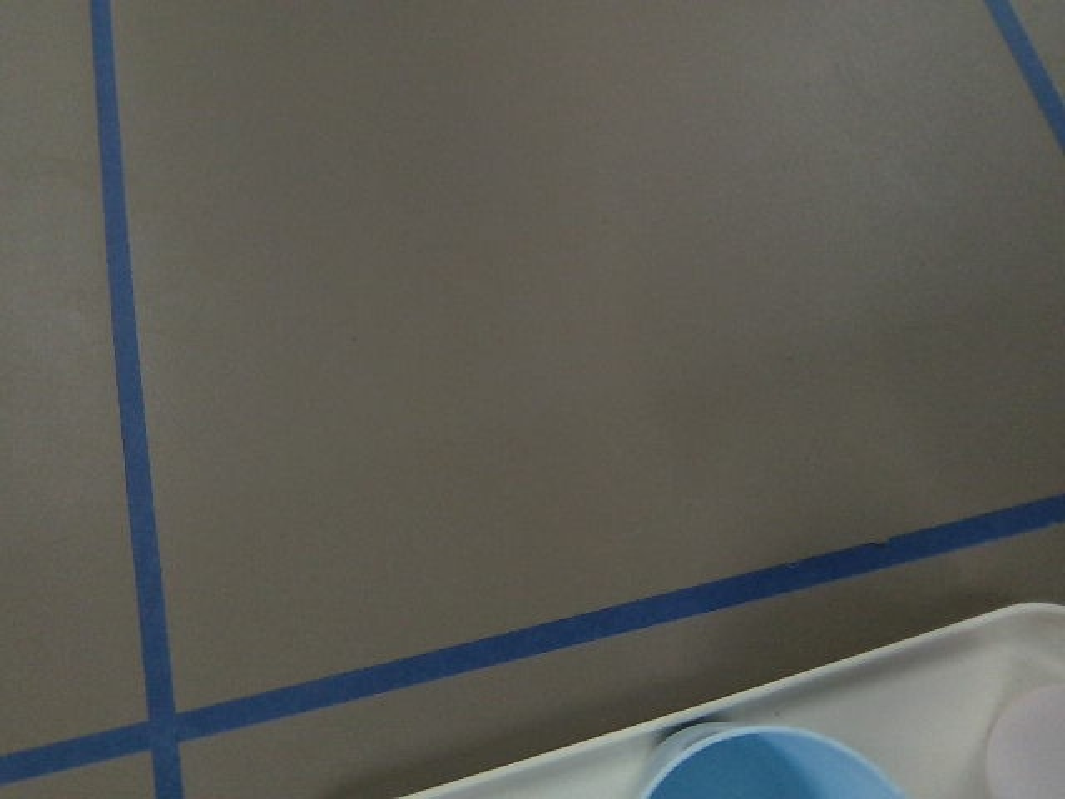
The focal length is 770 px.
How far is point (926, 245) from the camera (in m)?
0.282
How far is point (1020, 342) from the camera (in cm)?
27.3
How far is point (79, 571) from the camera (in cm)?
26.1
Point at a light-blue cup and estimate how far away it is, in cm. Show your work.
Position in the image: (708, 761)
Edges: (653, 760), (866, 760)
Size in pixels = 866 - 653 = 213 px
Physical size ≈ 6.5 cm
Depth = focal length · physical size / size in pixels = 770 · 6.5 / 213 = 23.5 cm
